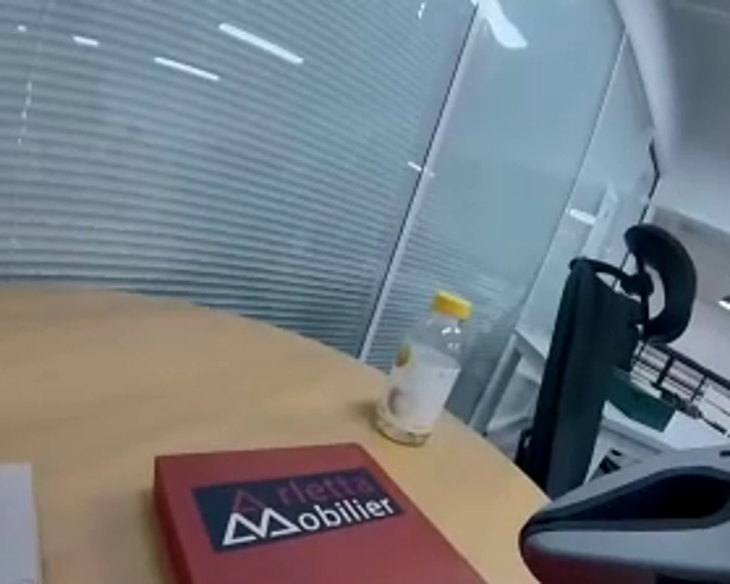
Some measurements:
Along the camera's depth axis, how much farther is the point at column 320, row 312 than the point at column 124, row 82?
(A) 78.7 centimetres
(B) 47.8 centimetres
B
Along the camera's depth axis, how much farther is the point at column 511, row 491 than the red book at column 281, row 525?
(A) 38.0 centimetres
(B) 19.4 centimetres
B
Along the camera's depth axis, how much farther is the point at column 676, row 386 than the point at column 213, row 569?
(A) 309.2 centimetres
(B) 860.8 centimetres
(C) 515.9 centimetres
A
